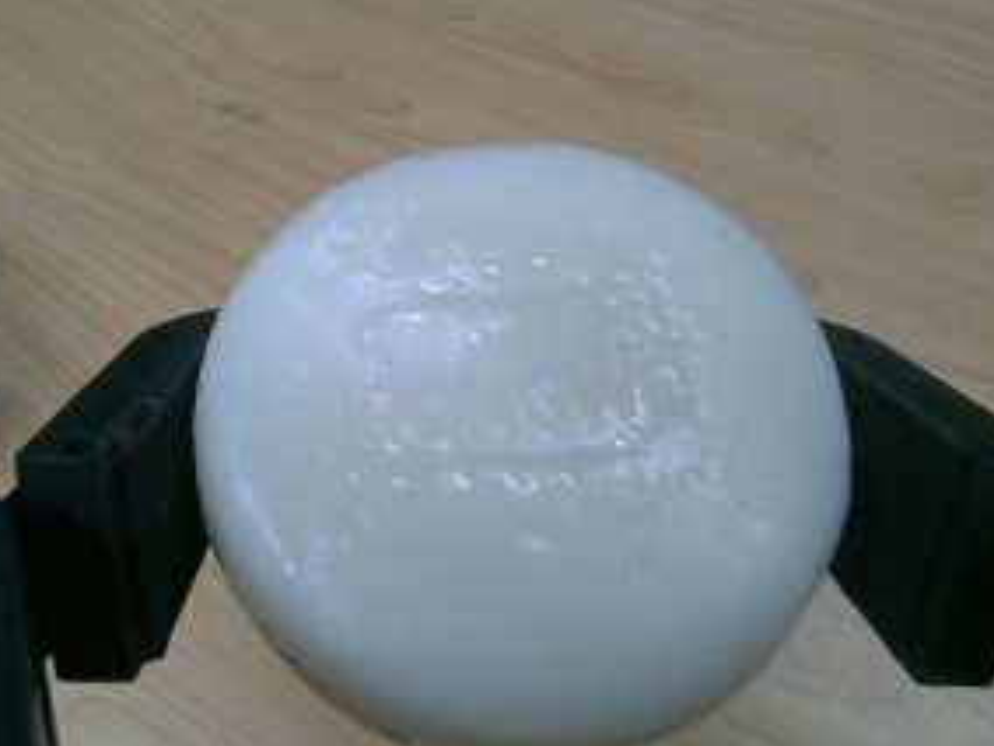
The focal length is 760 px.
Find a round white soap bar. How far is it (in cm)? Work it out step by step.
Position in the image: (523, 450)
Endpoints: (197, 446), (845, 446)
Apparent size = 845 − 197 = 648 px
True size ≈ 6.2 cm
Distance from the camera = focal length × true size / apparent size = 760 × 6.2 / 648 = 7.3 cm
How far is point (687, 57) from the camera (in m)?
0.308
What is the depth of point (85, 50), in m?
0.365
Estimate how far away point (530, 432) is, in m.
0.069
